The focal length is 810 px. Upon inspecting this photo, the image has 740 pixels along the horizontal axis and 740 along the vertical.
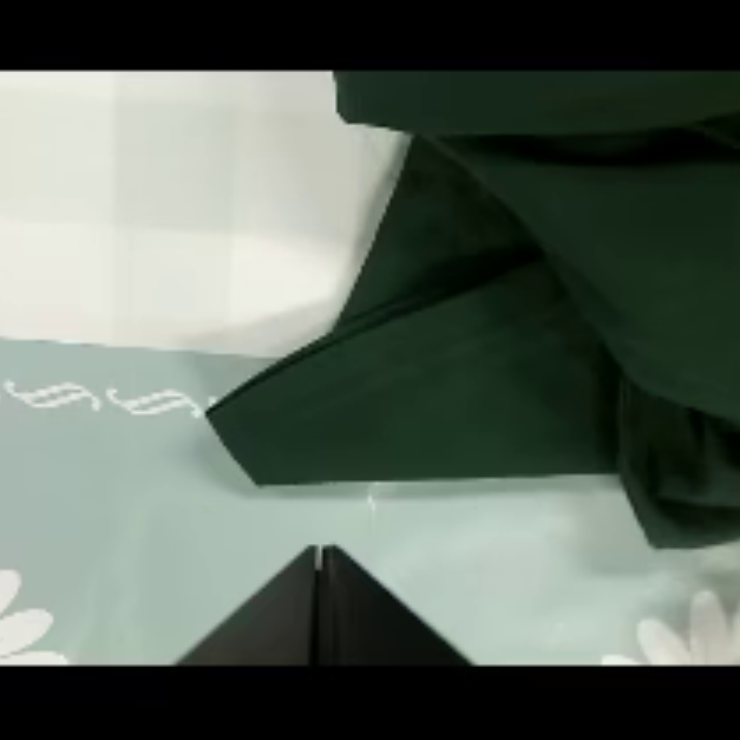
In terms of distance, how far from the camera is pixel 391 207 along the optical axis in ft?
0.917

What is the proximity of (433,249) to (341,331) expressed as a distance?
4.0cm

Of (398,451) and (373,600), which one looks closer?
(373,600)

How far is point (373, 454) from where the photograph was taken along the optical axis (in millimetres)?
273

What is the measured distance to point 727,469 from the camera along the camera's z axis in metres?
0.251

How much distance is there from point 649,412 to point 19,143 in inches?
8.86

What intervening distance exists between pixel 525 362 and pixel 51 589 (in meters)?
0.197

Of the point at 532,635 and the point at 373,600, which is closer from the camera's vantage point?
the point at 373,600

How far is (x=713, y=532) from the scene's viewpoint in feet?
0.904

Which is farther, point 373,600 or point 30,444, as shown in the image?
point 30,444

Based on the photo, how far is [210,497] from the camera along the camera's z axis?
0.300 metres

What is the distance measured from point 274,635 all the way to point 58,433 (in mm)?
184

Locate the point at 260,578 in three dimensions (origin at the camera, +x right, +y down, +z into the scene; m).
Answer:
(-0.042, 0.081, 0.308)

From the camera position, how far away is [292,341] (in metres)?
0.291

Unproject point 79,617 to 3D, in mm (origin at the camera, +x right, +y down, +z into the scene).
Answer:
(-113, 97, 306)

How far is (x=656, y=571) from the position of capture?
320 millimetres

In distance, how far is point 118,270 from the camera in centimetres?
28.1

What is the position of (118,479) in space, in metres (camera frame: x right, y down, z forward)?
(-0.094, 0.041, 0.296)

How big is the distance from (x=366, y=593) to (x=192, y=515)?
6.10 inches

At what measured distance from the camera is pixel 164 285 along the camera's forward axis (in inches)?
11.16

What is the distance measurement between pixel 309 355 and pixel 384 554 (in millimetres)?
93
